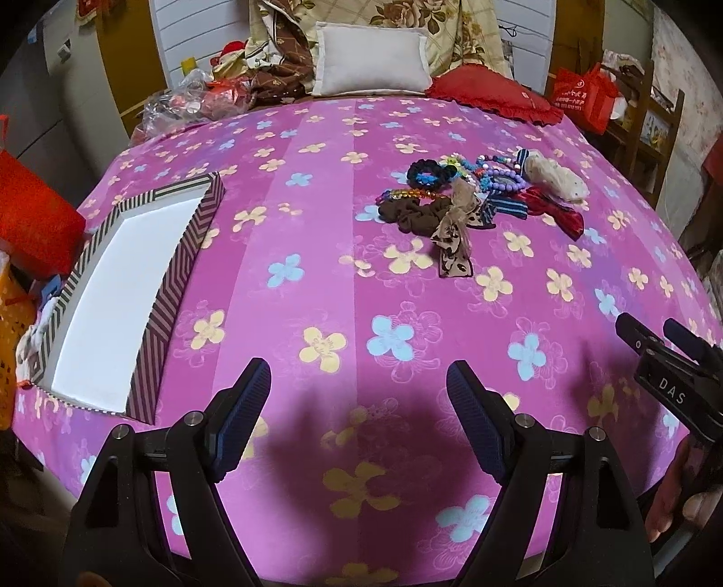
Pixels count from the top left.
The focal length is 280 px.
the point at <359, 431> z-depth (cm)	17
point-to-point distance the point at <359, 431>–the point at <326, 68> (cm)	102
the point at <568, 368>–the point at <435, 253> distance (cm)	17
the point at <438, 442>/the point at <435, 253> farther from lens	point at <435, 253>
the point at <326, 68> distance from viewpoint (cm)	71
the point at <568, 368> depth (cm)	18
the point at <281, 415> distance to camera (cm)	18
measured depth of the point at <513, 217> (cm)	29
